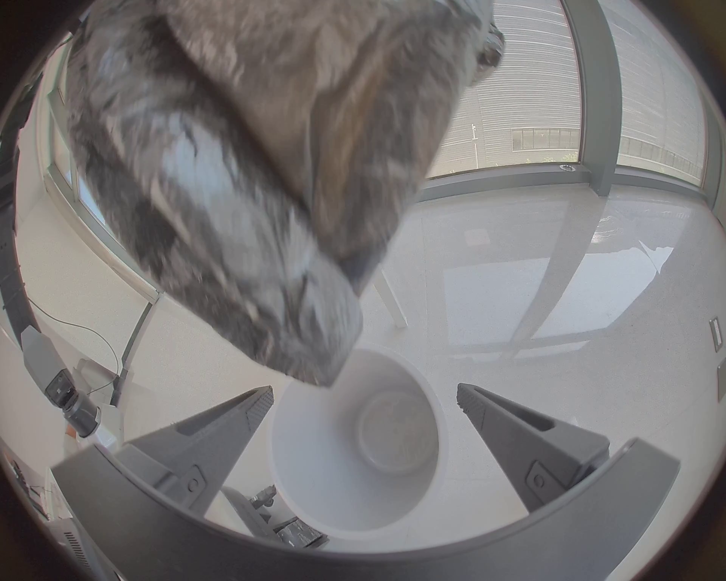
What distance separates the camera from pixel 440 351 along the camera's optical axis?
16.38 inches

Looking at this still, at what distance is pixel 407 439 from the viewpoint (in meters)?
0.32

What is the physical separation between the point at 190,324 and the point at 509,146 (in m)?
2.01

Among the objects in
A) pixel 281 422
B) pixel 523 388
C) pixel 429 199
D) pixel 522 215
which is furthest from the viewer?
pixel 429 199

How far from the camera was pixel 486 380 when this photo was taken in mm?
339

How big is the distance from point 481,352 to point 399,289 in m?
0.28

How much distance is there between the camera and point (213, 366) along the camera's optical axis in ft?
2.31

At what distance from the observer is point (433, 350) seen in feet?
1.39

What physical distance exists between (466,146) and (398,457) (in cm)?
100.1

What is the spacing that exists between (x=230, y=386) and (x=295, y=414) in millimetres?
555

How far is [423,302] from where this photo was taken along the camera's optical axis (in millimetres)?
506

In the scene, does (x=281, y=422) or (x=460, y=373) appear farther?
(x=460, y=373)

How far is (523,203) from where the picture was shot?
1.793 feet

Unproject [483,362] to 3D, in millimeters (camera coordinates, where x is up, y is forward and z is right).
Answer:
(-153, 362, 257)

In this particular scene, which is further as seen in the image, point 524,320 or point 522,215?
point 522,215

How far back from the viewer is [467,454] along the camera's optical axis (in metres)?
0.27

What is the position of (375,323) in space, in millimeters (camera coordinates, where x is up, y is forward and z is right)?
(-89, 529, 35)

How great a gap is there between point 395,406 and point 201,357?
98.5cm

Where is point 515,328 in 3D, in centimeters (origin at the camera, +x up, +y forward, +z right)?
(-8.5, 36.7, 34.5)

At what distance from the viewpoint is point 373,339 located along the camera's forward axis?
504mm

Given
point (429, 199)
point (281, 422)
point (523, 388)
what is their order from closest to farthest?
point (281, 422) < point (523, 388) < point (429, 199)

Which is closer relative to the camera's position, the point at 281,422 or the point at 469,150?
the point at 281,422

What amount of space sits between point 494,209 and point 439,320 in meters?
0.48
